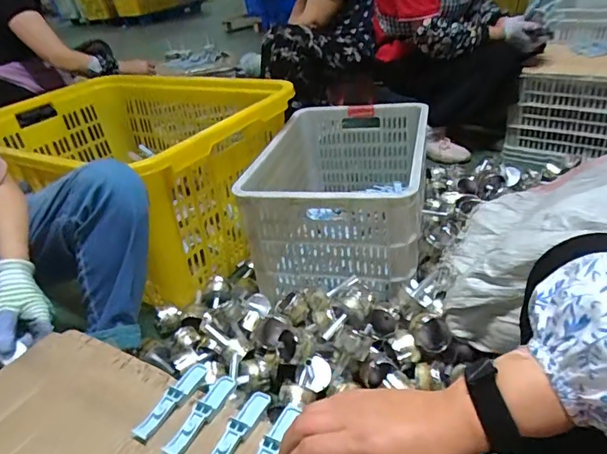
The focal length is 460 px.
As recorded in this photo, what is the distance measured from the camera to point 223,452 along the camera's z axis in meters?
0.435

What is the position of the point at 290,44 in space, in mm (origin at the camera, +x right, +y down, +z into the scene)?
(-48, -688, 1748)

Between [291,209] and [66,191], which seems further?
[291,209]

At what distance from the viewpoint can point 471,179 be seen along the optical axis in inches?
50.11

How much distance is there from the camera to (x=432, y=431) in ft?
1.075

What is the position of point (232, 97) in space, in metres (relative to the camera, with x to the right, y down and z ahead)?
(-0.210, -0.387, 1.380)

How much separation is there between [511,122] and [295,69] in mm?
803

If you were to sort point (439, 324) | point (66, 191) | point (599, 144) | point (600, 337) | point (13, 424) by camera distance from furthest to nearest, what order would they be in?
point (599, 144) → point (439, 324) → point (66, 191) → point (13, 424) → point (600, 337)

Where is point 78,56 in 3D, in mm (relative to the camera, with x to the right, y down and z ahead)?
(-810, -612, 1668)

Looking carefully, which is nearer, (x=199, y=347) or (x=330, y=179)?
(x=199, y=347)

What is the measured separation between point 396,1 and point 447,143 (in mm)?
509

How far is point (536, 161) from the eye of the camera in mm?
1496

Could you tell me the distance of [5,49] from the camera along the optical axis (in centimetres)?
174.7

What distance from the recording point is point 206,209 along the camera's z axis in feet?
3.570

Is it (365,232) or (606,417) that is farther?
(365,232)

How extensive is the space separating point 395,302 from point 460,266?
14.0cm

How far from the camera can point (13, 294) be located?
658 mm

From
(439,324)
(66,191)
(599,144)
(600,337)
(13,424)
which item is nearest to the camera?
(600,337)

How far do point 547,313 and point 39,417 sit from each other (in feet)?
1.699

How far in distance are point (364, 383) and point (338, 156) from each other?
0.750 meters

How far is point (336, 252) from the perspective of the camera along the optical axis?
3.084 ft

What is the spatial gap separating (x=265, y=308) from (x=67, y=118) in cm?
104.6

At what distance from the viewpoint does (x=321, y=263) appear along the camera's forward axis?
0.965m
